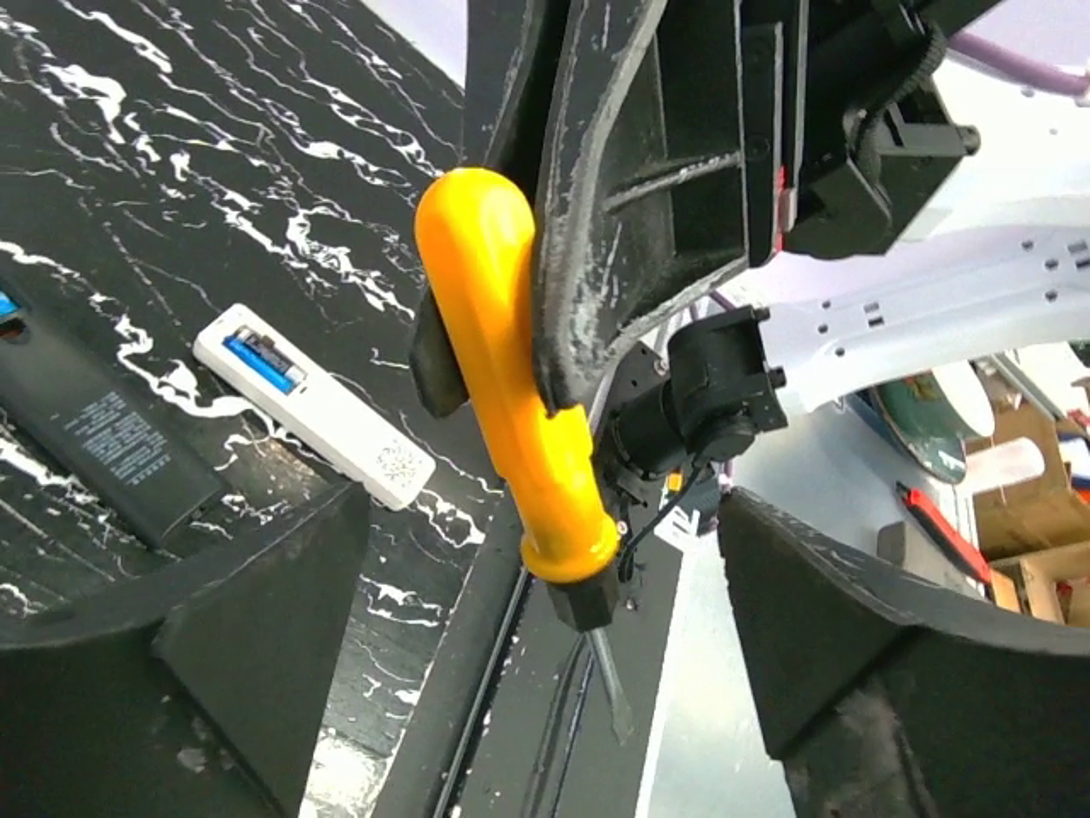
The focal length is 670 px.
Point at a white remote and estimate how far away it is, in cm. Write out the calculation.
Location: (240, 348)
Edges: (209, 323), (421, 489)
Apparent size = √((421 − 209)² + (489 − 323)²) = 269 px
Real size ≈ 15.0 cm
Distance from the camera = focal length × real size / apparent size = 670 × 15.0 / 269 = 37.4 cm
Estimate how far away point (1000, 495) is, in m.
2.33
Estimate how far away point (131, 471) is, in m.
0.32
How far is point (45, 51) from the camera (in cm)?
39.1
